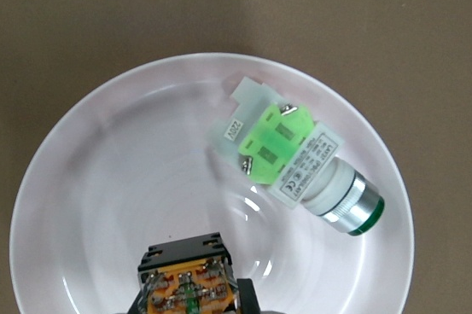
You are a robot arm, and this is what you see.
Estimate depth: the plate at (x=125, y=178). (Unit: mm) About 161 millimeters.
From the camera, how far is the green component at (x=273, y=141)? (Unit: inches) 5.3 inches.
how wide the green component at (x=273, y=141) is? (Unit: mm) 20 millimeters, roughly.
